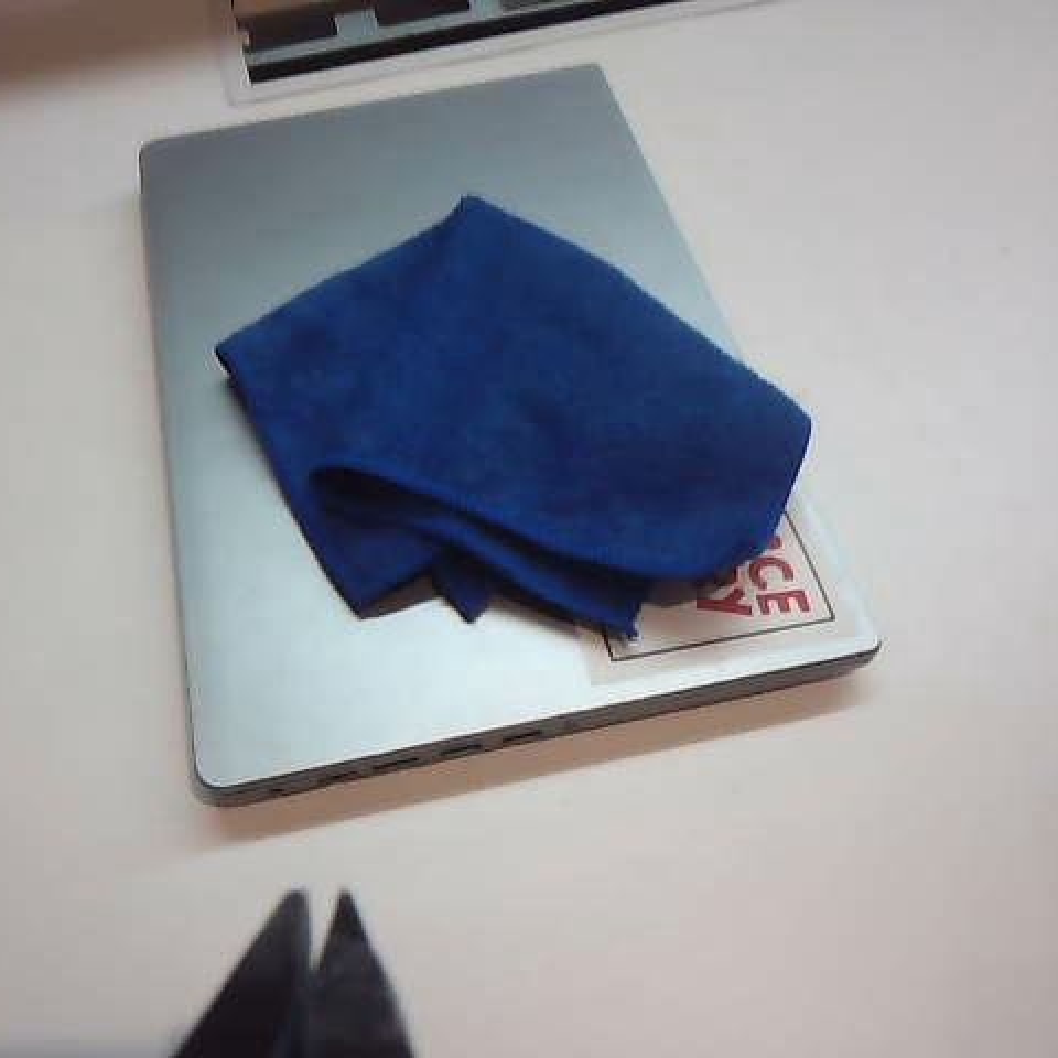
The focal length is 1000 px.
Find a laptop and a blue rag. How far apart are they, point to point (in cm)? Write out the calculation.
Laptop: at (263, 596), depth ≈ 34.8 cm
Blue rag: at (521, 417), depth ≈ 34.6 cm
Gap across the image ≈ 10.9 cm
Depth gap = 34.8 - 34.6 = 0.2 cm
Straight-line distance = √(gap across the image² + depth gap²) = √(10.9² + 0.2²) = 10.9 cm
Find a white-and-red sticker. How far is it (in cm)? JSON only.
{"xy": [768, 591], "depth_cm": 33.8}
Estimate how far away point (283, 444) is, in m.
0.37
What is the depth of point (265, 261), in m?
0.44
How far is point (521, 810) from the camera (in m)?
0.33
